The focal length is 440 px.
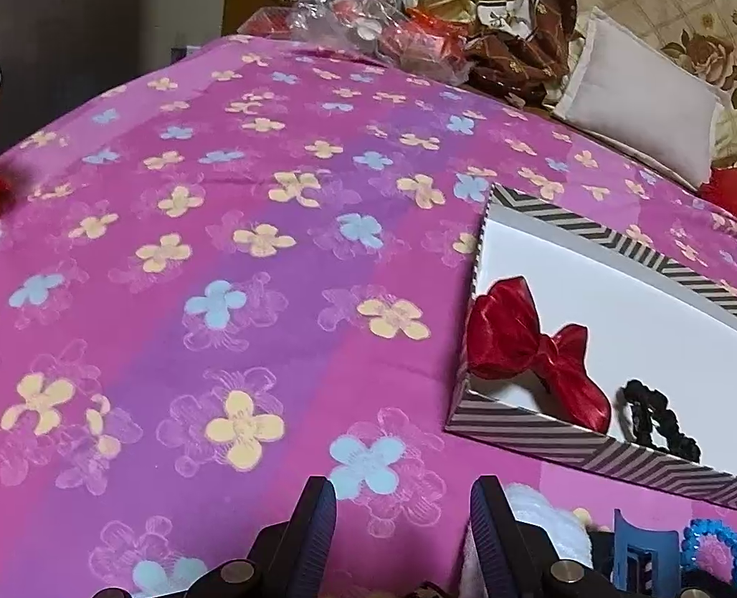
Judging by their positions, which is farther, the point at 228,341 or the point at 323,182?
the point at 323,182

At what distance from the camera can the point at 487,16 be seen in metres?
0.839

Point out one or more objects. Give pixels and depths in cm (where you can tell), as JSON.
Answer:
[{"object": "black scrunchie", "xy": [656, 414]}, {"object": "red bow", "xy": [534, 346], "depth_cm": 22.2}, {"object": "zigzag-striped tray", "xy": [620, 460], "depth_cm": 19.5}]

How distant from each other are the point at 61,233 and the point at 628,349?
454 mm

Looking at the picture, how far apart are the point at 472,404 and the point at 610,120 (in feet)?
2.941

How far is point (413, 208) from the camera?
0.370 meters

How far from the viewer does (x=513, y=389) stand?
0.243 m

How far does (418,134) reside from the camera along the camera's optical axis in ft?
1.662

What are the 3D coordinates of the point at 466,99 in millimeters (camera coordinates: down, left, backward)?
(-337, -153, -670)

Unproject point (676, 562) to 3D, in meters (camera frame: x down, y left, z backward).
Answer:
(0.122, -0.150, -0.146)

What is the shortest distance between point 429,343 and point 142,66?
1.730 meters

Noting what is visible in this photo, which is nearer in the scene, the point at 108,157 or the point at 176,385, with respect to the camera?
the point at 176,385

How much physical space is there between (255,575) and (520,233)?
35.5 cm

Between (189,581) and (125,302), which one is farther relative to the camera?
(125,302)

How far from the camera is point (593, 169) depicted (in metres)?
0.559

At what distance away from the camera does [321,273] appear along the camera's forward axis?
0.968 feet

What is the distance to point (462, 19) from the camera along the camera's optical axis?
87.4cm

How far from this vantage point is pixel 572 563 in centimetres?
6.7
